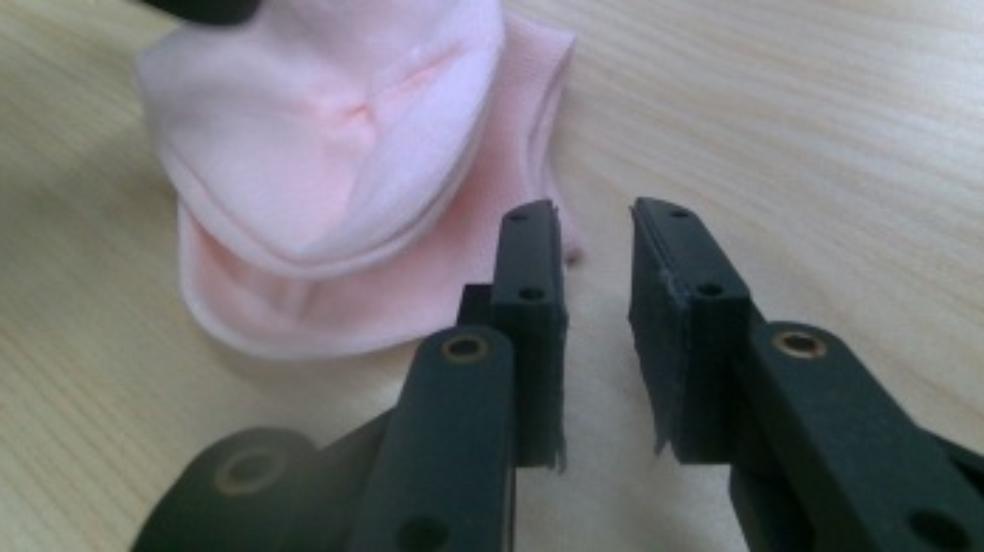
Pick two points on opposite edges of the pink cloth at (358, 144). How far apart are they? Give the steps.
Physical span ~ 8.4 cm
Edge pixels: (177, 185), (557, 100)
Span in pixels = sqrt((557 - 177)**2 + (185 - 100)**2) = 389 px
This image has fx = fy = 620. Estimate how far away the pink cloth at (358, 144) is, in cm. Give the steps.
Depth = focal length * physical span / span in pixels = 620 * 8.4 / 389 = 13.4 cm
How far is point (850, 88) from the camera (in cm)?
15.3
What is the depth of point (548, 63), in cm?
15.2
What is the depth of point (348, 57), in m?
0.139
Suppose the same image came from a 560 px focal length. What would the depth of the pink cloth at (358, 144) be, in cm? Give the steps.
Depth = focal length * physical span / span in pixels = 560 * 8.4 / 389 = 12.1 cm
